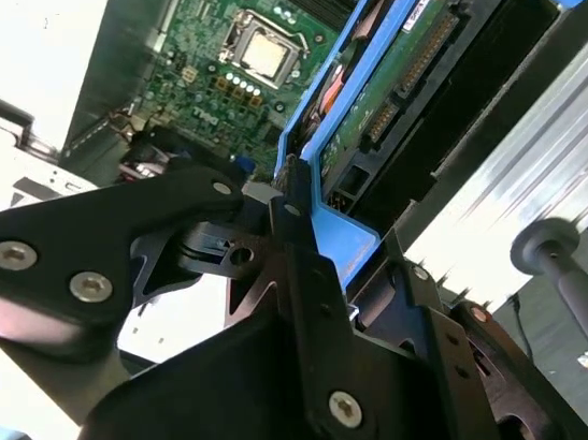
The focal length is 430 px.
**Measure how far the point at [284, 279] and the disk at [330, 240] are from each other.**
47 millimetres

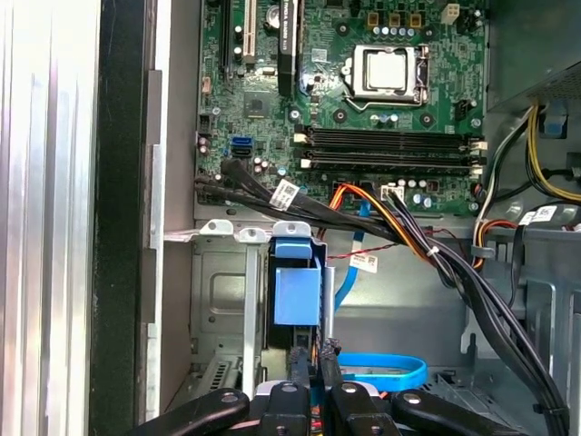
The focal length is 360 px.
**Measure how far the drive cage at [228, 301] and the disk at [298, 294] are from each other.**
166 millimetres

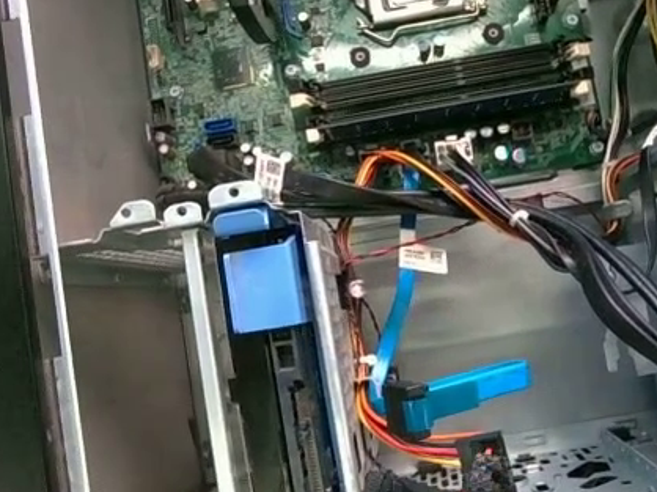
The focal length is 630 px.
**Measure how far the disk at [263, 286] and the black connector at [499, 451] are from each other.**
94 millimetres

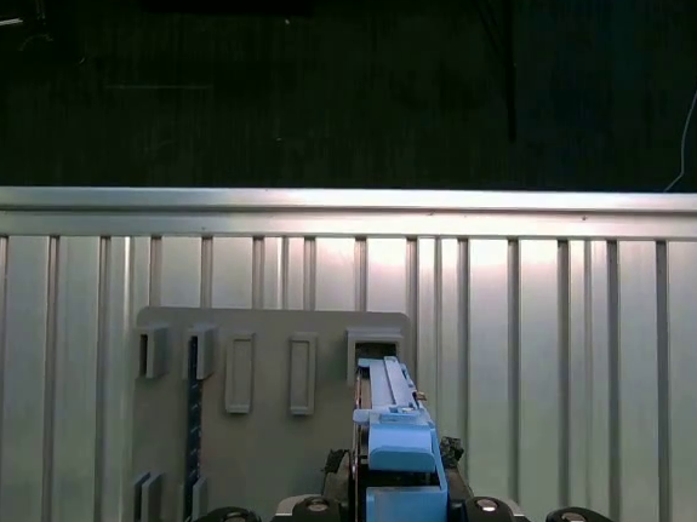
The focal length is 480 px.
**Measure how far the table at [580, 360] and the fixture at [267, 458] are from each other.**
252 millimetres

